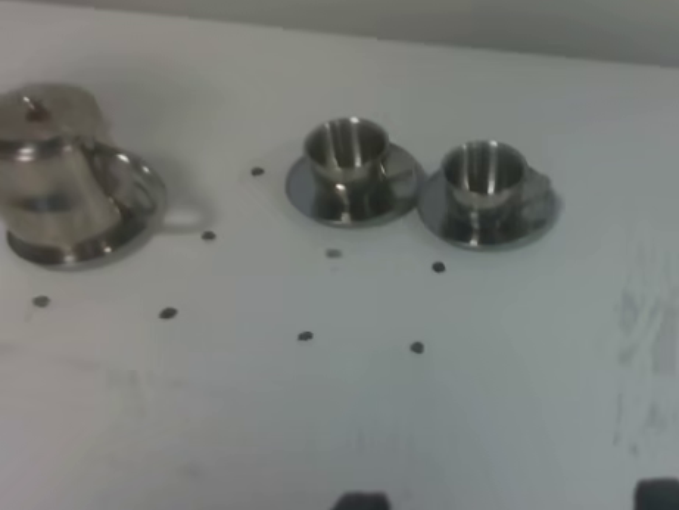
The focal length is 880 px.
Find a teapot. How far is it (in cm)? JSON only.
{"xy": [52, 173], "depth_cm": 52.7}
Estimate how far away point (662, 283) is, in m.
0.56
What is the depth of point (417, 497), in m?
0.45
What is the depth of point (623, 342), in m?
0.53
